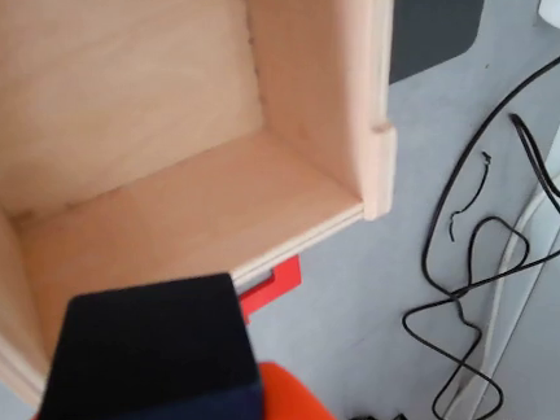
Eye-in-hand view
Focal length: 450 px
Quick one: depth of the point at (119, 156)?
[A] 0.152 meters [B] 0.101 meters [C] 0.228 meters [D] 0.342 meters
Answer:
C
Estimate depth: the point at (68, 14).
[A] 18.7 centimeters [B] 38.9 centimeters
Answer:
A
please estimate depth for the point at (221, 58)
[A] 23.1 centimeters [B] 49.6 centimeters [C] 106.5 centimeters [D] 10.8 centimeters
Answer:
A
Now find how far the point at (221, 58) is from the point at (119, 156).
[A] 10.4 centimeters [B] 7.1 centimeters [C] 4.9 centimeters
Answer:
B
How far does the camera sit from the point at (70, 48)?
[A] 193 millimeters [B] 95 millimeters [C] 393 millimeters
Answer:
A
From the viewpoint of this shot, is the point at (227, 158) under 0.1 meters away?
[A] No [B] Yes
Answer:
A
